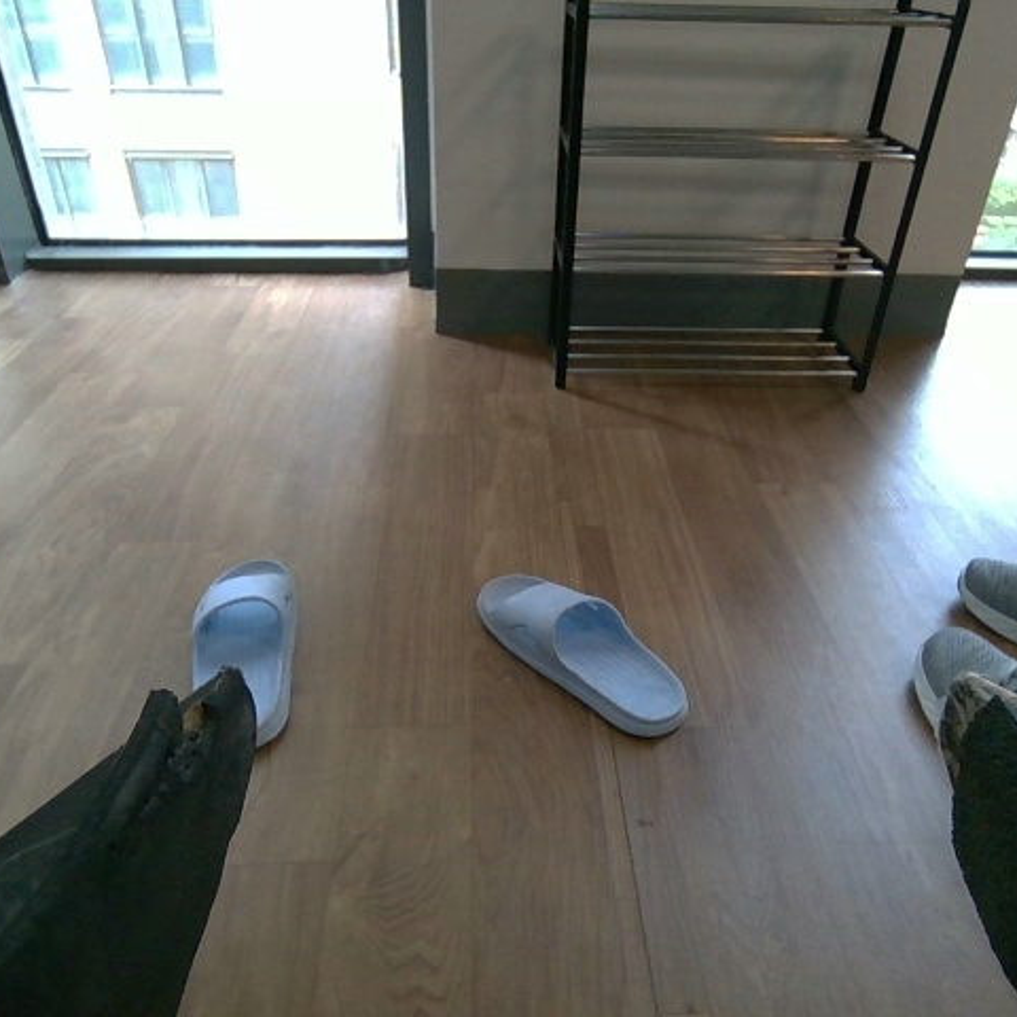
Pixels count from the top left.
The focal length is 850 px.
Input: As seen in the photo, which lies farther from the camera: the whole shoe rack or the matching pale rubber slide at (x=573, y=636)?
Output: The whole shoe rack.
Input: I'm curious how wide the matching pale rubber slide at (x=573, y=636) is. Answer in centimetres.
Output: 8.9cm.
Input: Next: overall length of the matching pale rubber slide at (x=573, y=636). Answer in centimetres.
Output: 23.4cm.
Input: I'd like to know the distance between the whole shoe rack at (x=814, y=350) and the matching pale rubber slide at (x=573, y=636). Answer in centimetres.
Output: 92.7cm.
